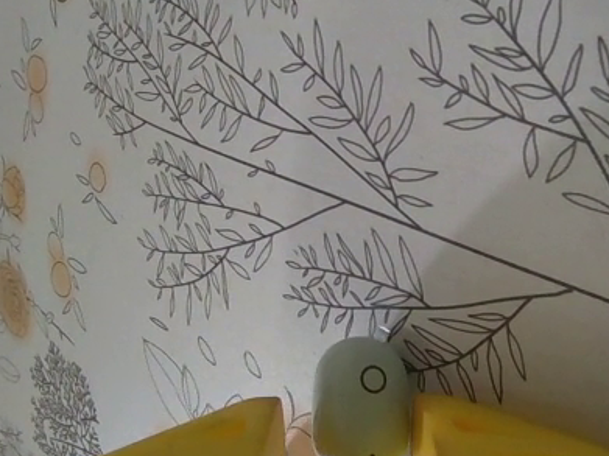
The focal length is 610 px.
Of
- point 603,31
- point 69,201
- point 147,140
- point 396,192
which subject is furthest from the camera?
point 69,201

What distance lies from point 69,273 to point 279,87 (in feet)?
0.34

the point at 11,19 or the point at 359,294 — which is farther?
the point at 11,19

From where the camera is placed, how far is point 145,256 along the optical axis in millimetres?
152

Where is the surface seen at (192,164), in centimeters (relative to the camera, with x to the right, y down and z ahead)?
(-2.4, -1.4, 13.3)

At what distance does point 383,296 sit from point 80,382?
124mm

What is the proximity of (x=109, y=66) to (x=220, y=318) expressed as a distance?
0.07 m

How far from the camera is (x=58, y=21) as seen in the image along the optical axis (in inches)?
6.56

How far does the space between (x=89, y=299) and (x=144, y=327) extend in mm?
28

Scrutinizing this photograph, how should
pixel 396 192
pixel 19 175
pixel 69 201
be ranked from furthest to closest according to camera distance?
pixel 19 175
pixel 69 201
pixel 396 192

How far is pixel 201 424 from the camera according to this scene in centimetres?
8.2

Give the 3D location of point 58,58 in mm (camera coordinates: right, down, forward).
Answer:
(-68, -47, 170)

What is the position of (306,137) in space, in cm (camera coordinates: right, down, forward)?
(0.0, -1.6, 10.8)

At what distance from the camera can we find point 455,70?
0.09 m

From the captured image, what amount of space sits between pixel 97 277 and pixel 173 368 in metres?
0.04

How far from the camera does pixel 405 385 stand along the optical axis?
0.10 metres

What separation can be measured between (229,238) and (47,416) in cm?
12.6

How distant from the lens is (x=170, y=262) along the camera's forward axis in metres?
0.14

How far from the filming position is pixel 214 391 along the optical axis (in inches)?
5.52

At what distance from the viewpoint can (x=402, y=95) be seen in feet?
0.30

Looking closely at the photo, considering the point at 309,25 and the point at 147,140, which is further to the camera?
the point at 147,140

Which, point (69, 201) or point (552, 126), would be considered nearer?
point (552, 126)

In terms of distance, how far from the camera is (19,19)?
0.602ft
